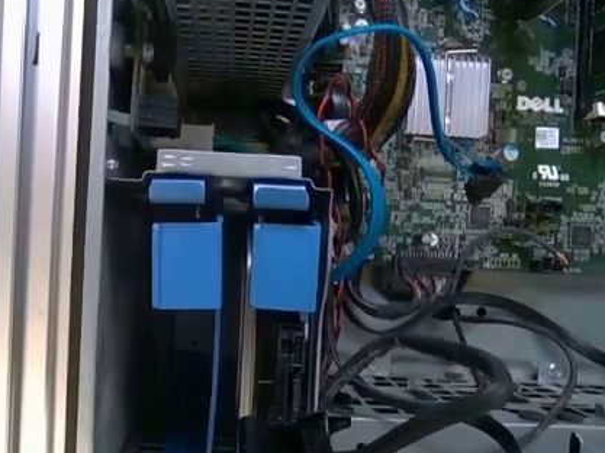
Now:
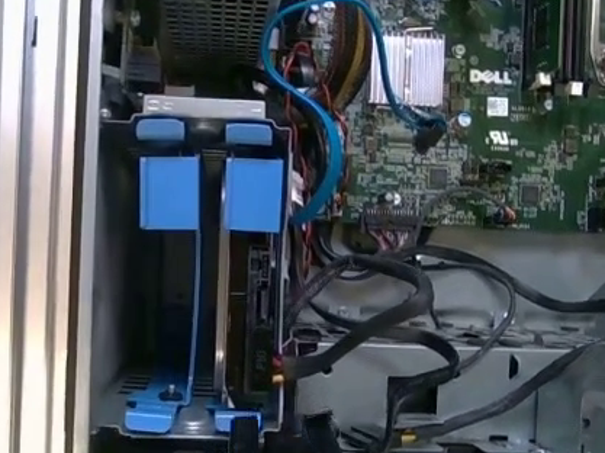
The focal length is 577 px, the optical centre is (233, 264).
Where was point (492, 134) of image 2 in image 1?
[541, 168]
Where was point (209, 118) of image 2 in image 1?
[234, 176]
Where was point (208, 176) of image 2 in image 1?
[231, 241]
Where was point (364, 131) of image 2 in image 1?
[399, 164]
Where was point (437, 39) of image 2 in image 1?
[482, 63]
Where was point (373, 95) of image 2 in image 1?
[412, 127]
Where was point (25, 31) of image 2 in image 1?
[25, 53]
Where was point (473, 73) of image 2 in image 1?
[521, 100]
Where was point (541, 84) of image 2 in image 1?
[599, 115]
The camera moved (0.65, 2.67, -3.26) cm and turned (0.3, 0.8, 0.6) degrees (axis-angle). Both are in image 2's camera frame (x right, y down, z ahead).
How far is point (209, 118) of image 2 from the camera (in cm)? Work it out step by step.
Same point in image 1: (234, 176)
Lens distortion: small
Without the rotation = (234, 176) rotated by (-0.3, -0.8, -0.6) degrees = (225, 179)
Disparity in y = 179 - 118 = 61 px
Pixels from centre = 179 - 264 = -85 px
Depth = (focal length * move down - pixels from centre * move ahead) / disparity = (577 * 2.67 - (-85) * (-3.26)) / 61 = (1540.59 - 277.1) / 61 = 1263.49 / 61 = 20.7 cm
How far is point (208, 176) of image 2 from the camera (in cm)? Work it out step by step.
Same point in image 1: (231, 241)
Lens distortion: small
Without the rotation = (231, 241) rotated by (-0.3, -0.8, -0.6) degrees = (223, 244)
Disparity in y = 244 - 176 = 68 px
Pixels from centre = 244 - 264 = -20 px
Depth = (focal length * move down - pixels from centre * move ahead) / disparity = (577 * 2.67 - (-20) * (-3.26)) / 68 = (1540.59 - 65.2) / 68 = 1475.39 / 68 = 21.7 cm
